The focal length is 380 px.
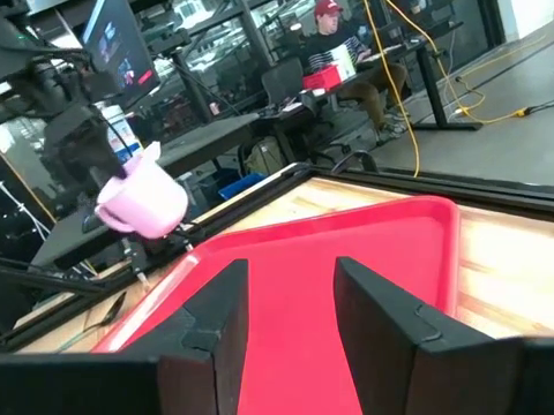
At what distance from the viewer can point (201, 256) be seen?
0.675 meters

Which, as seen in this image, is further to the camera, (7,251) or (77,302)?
(7,251)

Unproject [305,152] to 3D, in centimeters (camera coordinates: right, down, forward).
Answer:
(25.7, -51.2, 351.8)

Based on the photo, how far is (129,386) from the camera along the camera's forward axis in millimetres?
34

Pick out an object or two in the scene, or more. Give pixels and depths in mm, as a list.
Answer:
- cup (143,203): 446 mm

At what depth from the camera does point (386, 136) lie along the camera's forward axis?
3574 mm

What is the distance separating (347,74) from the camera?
8.295 feet

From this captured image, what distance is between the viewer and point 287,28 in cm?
361.3

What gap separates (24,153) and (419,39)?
3.258 m

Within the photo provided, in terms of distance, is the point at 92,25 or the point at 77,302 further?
the point at 92,25

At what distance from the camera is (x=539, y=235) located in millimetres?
375

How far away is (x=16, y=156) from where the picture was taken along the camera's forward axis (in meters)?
3.020

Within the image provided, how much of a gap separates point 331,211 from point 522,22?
4.960 m

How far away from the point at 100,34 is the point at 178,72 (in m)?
0.330

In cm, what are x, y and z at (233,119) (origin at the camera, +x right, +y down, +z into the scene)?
(-14.9, -30.0, 126.5)

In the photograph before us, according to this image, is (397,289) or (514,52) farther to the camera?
(514,52)

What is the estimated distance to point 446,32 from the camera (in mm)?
2851
